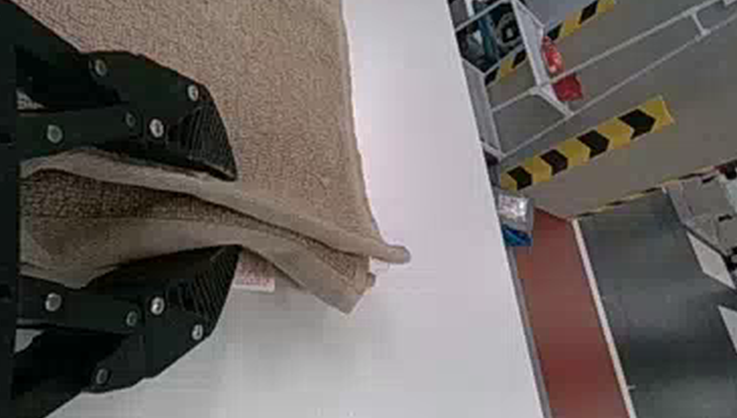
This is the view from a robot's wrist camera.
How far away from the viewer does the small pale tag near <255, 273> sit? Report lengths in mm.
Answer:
About 215 mm.
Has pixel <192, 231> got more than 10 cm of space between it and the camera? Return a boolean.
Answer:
True
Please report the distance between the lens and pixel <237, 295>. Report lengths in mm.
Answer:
About 205 mm.
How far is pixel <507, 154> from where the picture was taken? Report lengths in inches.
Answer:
About 85.4 in.
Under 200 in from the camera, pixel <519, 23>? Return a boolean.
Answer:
True
